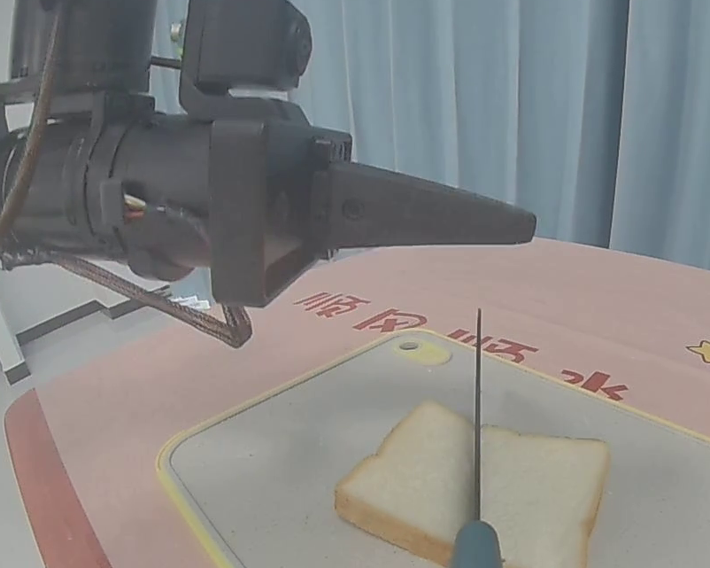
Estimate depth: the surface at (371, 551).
15.2 cm
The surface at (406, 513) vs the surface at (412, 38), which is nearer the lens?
The surface at (406, 513)
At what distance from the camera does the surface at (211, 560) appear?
16.2 cm
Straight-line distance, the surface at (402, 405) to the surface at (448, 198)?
13.0 cm
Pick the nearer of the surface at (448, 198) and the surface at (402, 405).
The surface at (448, 198)
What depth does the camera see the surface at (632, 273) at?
42.3 cm
